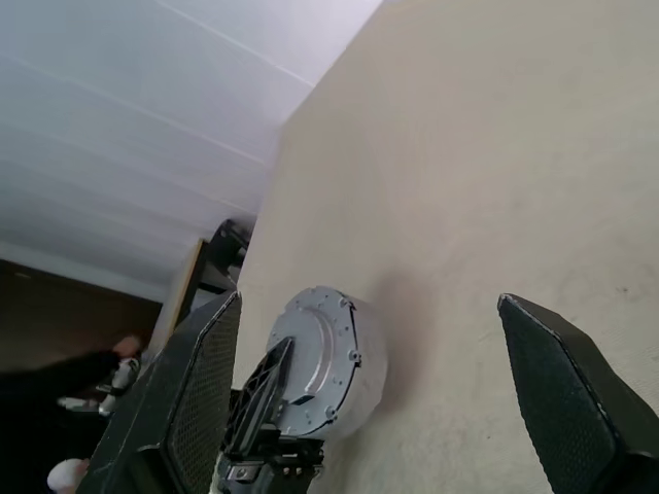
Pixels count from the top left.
Guess how far the housing @ <327, 355> is from the lens.
A: 220 mm
B: 114 mm
A
which one is more distant the spot at pixel <193, 393> or the spot at pixel <271, 382>
A: the spot at pixel <193, 393>
B: the spot at pixel <271, 382>
B
Report the depth difference of the spot at pixel <415, 477> with respect to the spot at pixel <607, 247>.
A: 123 mm
B: 43 mm
C: 208 mm
D: 73 mm
B
Which of the spot at pixel <423, 307> and the spot at pixel <187, 320> is the camera farther from?
A: the spot at pixel <187, 320>
B: the spot at pixel <423, 307>
B
i need the depth for the spot at pixel <634, 322>
A: 638 mm
B: 319 mm
C: 159 mm
C
